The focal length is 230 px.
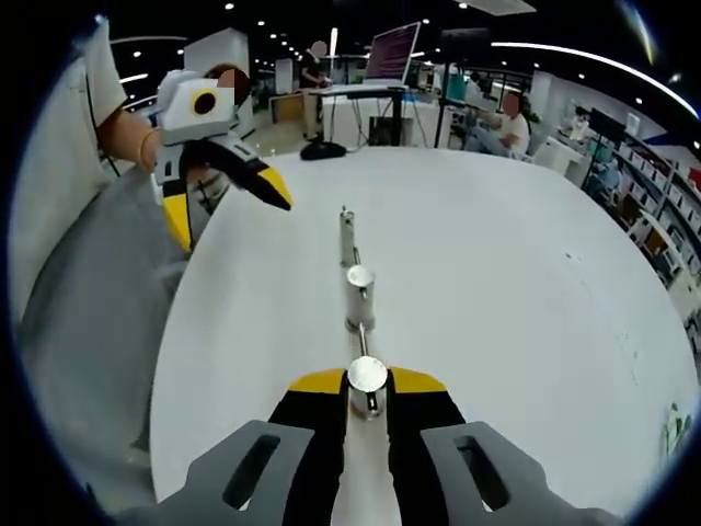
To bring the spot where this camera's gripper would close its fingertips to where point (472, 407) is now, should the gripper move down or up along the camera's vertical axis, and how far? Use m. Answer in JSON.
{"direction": "down", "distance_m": 0.051}

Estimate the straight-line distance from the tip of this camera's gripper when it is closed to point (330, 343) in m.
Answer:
0.07

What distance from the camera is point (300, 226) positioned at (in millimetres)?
306

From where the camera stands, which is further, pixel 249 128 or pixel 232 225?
pixel 249 128

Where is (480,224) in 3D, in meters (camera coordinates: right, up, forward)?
(0.184, 0.067, 0.324)

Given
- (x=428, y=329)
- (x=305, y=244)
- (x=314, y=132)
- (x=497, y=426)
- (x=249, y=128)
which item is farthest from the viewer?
(x=249, y=128)

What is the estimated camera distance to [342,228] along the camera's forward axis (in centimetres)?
22.0

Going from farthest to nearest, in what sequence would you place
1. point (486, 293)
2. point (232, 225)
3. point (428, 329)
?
1. point (232, 225)
2. point (486, 293)
3. point (428, 329)

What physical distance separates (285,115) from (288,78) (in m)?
0.94

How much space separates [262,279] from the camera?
237 millimetres

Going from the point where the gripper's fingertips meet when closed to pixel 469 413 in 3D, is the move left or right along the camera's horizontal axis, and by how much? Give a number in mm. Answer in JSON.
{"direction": "right", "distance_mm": 81}

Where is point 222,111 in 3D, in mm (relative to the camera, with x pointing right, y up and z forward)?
(-138, 155, 161)

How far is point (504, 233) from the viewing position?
311mm

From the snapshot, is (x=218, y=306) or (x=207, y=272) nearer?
(x=218, y=306)

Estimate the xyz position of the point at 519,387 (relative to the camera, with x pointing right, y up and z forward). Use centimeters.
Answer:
(14.2, -10.8, 15.2)

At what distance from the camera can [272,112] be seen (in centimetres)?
410.5

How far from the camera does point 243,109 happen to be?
10.286 ft

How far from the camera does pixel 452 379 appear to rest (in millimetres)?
165

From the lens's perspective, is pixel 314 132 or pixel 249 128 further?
pixel 249 128

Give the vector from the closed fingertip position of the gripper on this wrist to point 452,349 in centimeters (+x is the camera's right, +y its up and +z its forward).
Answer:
(7.7, -1.1, 6.0)

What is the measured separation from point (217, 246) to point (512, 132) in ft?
7.53

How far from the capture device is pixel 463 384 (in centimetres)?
16.2

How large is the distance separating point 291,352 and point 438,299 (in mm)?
148

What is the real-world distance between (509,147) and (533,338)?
2.13m

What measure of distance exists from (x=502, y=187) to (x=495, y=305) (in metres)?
0.36

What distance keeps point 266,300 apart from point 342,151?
421 mm

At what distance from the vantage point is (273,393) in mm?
154
